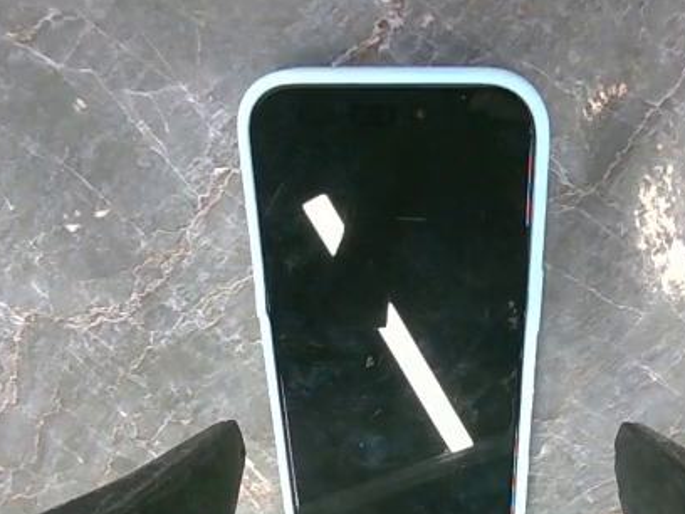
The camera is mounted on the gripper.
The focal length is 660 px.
The along-axis distance from the fingertips to the phone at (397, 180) works out to 0.05 meters.
